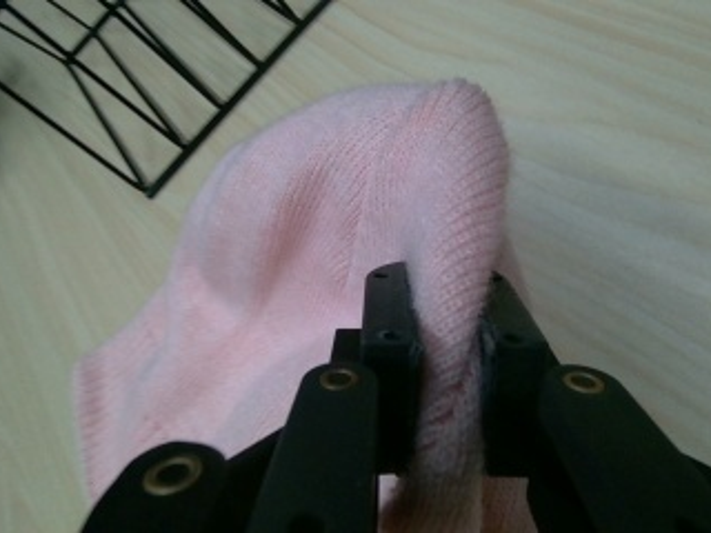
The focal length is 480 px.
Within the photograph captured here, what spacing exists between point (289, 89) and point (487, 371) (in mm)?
217

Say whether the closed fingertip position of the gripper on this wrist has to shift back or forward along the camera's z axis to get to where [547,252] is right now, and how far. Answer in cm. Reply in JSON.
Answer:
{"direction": "forward", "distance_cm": 5.3}

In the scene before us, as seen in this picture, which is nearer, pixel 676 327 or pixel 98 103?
pixel 676 327

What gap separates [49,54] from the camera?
400 millimetres

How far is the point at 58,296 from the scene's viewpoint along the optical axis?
288 mm

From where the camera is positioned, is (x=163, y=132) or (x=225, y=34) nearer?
(x=163, y=132)

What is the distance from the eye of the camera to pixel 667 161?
0.156 m

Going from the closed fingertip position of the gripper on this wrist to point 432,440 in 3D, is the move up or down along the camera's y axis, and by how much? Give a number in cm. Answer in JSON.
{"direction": "down", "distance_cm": 2.2}

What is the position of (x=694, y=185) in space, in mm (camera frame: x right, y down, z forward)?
(110, -26, 150)

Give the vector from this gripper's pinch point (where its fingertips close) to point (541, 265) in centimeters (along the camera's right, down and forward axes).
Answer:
(4.9, -0.7, 5.2)

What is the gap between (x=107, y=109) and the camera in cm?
33.3

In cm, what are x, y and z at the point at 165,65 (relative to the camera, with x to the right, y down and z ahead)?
(-12.2, -13.0, 31.8)

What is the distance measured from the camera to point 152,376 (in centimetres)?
21.2

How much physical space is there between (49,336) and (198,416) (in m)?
0.137

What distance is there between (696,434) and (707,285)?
0.145 ft

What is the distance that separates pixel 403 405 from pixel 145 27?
1.194 feet

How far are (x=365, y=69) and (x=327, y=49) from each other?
31 mm

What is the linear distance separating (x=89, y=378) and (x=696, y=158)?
267mm

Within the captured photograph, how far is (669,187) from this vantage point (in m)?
0.153

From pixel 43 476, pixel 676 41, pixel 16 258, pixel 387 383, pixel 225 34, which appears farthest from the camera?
pixel 16 258

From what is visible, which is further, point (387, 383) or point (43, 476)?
point (43, 476)

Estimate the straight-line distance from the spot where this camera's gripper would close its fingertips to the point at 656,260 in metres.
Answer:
0.089

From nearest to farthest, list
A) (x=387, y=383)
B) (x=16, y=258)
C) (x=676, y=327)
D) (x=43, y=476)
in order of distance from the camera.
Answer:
(x=387, y=383) < (x=676, y=327) < (x=43, y=476) < (x=16, y=258)

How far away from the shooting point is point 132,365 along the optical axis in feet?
0.746

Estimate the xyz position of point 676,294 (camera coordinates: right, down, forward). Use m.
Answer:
(0.099, 0.009, 0.142)

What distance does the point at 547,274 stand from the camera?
0.162 meters

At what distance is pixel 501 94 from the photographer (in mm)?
195
